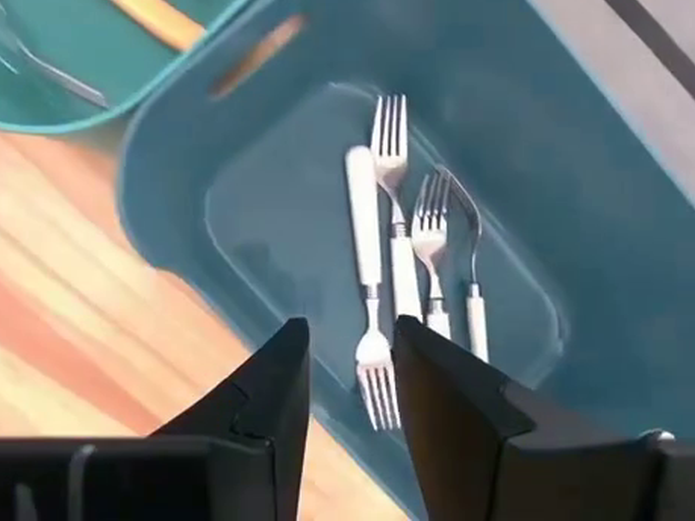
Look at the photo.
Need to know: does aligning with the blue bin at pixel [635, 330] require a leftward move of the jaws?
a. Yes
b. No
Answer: b
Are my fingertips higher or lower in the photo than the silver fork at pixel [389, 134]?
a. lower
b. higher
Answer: a
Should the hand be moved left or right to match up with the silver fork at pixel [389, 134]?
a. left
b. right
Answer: b
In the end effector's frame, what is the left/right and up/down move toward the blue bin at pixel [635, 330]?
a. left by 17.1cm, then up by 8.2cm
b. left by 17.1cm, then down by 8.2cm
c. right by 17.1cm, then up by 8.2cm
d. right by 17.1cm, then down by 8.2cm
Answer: d
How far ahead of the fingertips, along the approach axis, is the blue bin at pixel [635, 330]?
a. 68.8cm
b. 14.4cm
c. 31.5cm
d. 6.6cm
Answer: b
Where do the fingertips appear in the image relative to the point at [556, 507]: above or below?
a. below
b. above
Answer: b
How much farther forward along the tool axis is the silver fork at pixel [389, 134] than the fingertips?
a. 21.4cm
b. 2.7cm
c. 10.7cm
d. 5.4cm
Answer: a
